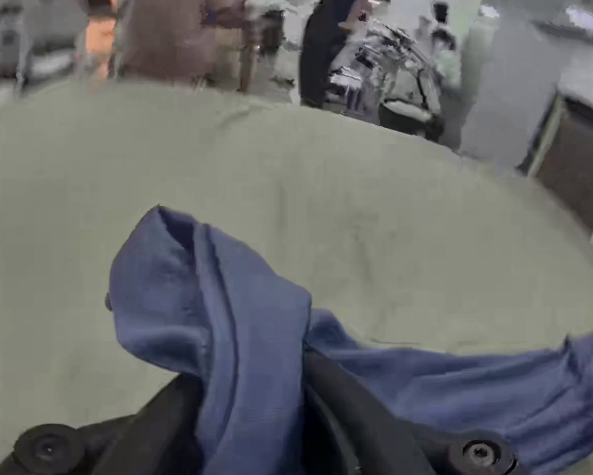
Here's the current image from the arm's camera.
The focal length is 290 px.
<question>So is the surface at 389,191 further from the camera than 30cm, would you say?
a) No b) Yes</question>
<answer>b</answer>
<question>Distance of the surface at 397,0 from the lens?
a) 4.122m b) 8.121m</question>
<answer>a</answer>
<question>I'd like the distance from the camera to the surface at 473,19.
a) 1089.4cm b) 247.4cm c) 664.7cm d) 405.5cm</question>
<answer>b</answer>
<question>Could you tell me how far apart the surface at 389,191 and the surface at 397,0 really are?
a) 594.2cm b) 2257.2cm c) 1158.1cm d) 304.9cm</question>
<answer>a</answer>
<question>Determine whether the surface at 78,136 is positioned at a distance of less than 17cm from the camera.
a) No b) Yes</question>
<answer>a</answer>
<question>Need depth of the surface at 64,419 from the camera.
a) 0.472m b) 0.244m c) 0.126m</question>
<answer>c</answer>
